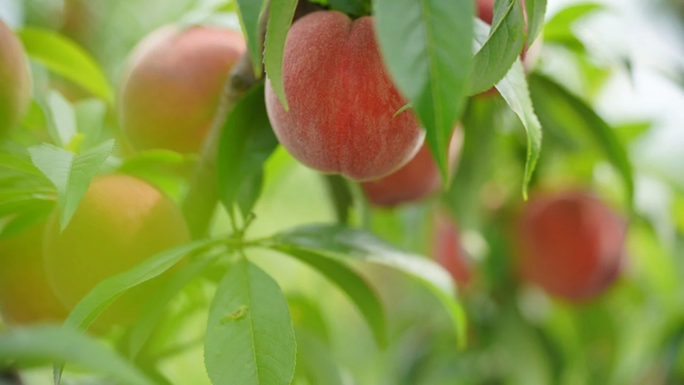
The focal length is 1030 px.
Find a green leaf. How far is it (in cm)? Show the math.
Pixel: (379, 256)
Endpoints: (280, 233), (462, 309)
Span in the image = √((462 − 280)² + (309 − 233)²) = 197 px
Actual span ≈ 9.0 cm
Distance = focal length × actual span / span in the image = 1030 × 9.0 / 197 = 47.1 cm
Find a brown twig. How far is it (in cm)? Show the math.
Pixel: (207, 157)
Endpoints: (192, 236), (246, 53)
Span in the image = √((246 − 192)² + (236 − 53)²) = 191 px
Actual span ≈ 9.0 cm
Distance = focal length × actual span / span in the image = 1030 × 9.0 / 191 = 48.5 cm
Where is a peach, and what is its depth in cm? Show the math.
Pixel: (341, 100)
Endpoints: (303, 16), (376, 178)
Span in the image = √((376 − 303)² + (178 − 16)²) = 178 px
Actual span ≈ 7.0 cm
Distance = focal length × actual span / span in the image = 1030 × 7.0 / 178 = 40.5 cm
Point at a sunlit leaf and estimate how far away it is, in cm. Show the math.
Pixel: (243, 150)
Endpoints: (231, 214), (256, 85)
Span in the image = √((256 − 231)² + (214 − 85)²) = 131 px
Actual span ≈ 5.9 cm
Distance = focal length × actual span / span in the image = 1030 × 5.9 / 131 = 46.4 cm
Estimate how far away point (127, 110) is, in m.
0.53
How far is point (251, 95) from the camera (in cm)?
46.0
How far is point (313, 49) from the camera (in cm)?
41.0
